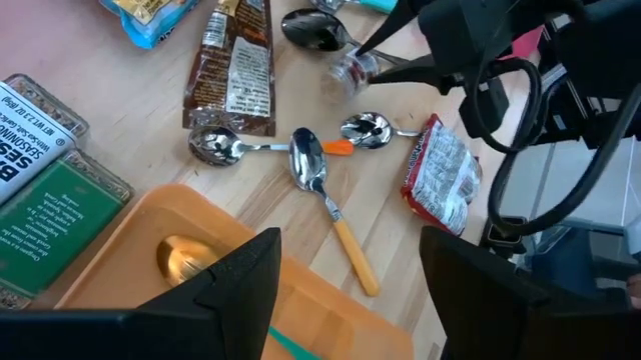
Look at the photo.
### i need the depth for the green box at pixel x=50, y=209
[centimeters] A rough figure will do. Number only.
17

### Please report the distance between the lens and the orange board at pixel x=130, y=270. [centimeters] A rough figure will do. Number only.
23

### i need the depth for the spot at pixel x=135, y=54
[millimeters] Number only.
239

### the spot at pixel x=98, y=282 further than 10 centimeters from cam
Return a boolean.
true

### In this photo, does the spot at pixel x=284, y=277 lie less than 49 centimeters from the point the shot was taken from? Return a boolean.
true

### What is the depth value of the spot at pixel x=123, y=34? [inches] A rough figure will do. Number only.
9

